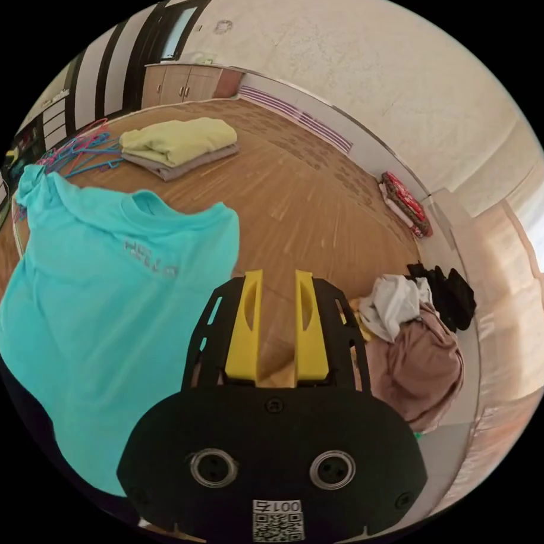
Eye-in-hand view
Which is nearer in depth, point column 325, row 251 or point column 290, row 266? point column 290, row 266
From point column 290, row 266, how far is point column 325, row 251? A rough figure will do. about 14 cm
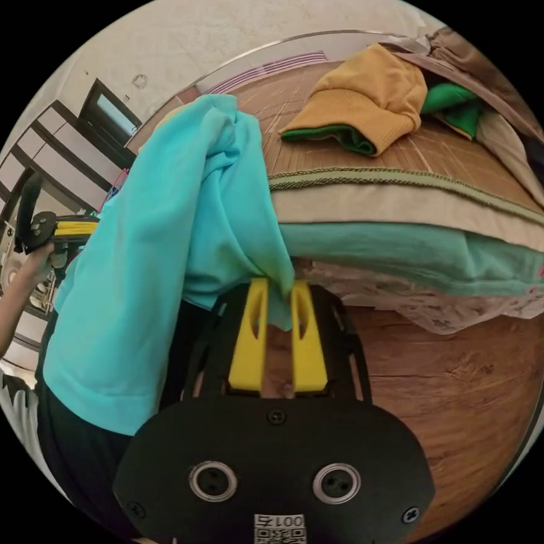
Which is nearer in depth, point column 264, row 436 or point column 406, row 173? point column 264, row 436
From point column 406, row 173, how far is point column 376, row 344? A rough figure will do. about 53 cm
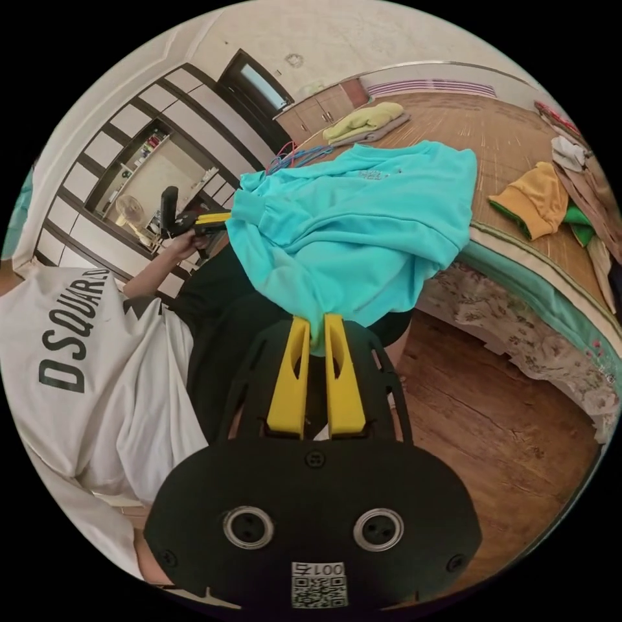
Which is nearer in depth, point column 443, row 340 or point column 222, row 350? point column 222, row 350
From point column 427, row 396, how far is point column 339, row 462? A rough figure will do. about 68 cm
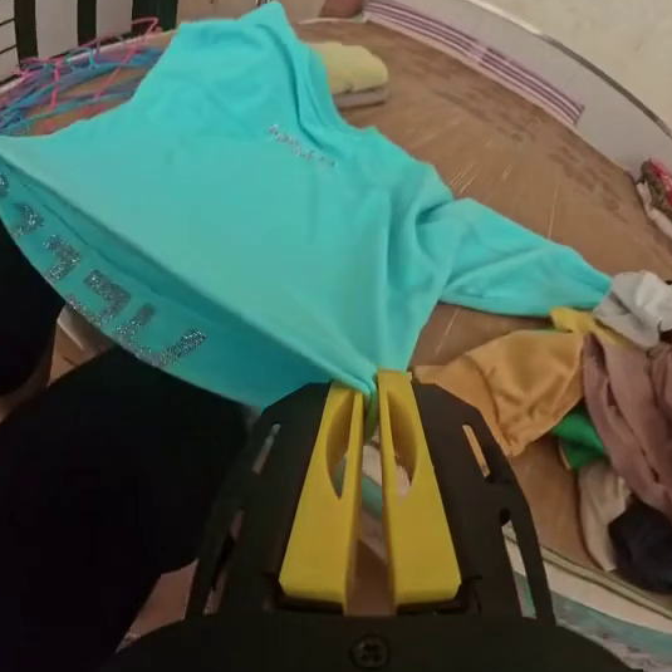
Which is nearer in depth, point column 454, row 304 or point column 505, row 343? point column 505, row 343
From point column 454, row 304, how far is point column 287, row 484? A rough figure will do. about 34 cm
